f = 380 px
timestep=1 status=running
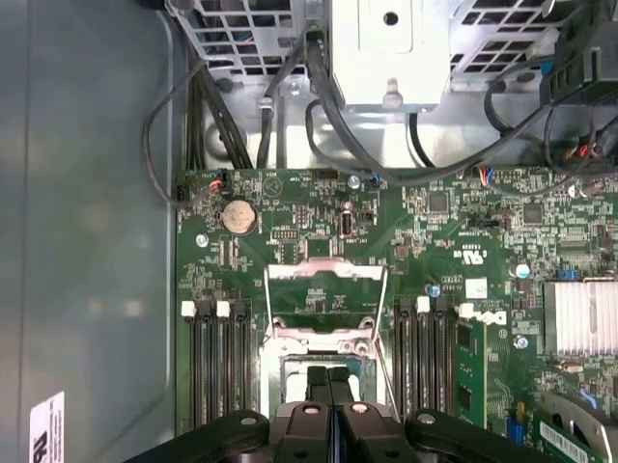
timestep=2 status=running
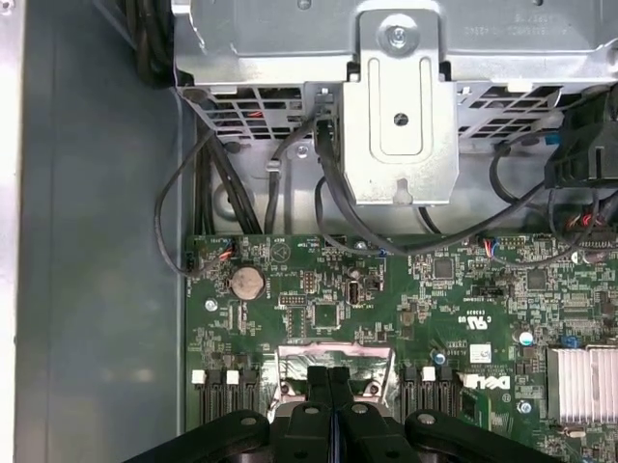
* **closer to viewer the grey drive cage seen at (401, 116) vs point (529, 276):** grey drive cage seen at (401, 116)
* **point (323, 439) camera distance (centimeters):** 9
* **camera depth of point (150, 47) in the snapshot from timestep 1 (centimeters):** 21
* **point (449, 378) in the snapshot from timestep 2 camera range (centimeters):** 22
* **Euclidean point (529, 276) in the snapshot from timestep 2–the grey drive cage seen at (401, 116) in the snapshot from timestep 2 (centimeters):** 15
